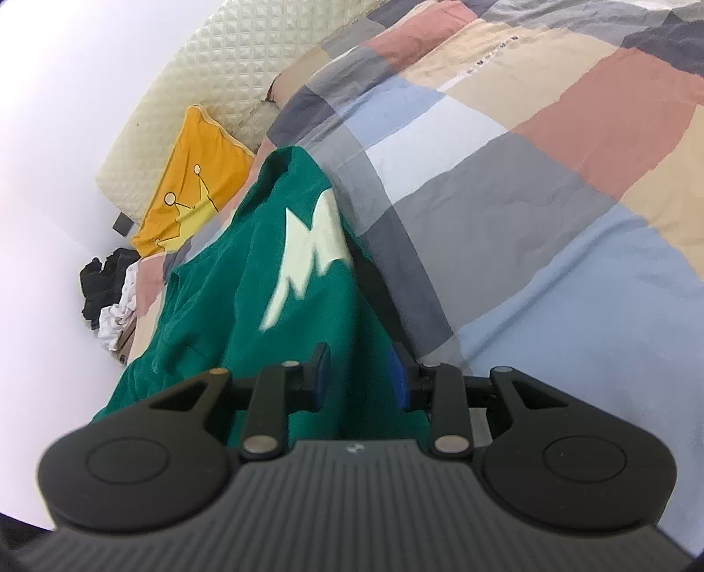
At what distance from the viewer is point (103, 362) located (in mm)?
1065

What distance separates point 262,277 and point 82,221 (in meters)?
1.533

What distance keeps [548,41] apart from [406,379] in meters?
0.558

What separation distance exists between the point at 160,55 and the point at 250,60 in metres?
0.386

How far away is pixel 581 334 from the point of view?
157 mm

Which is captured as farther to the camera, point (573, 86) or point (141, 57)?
point (141, 57)

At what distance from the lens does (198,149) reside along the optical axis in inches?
34.87

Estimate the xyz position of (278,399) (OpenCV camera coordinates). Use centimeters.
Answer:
(-2.0, 3.1, 7.6)

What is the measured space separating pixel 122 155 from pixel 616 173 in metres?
1.412

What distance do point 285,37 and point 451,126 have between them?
79.6 centimetres

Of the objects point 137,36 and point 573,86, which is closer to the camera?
point 573,86

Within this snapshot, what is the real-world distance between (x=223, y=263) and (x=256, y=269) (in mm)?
79

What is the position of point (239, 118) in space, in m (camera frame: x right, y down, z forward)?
(-0.403, -0.528, 0.957)

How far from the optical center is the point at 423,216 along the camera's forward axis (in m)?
0.314

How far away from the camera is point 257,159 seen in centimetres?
80.0

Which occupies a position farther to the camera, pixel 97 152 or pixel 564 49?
pixel 97 152

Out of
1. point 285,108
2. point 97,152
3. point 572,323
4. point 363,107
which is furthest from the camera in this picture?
point 97,152

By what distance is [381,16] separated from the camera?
2.371 feet

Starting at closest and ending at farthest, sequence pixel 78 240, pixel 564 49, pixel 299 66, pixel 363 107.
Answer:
pixel 564 49, pixel 363 107, pixel 299 66, pixel 78 240

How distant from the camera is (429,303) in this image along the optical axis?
0.822ft

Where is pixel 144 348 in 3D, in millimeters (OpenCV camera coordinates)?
(-592, 204, 742)

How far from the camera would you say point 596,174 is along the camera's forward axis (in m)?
0.207

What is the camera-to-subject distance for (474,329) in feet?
0.690
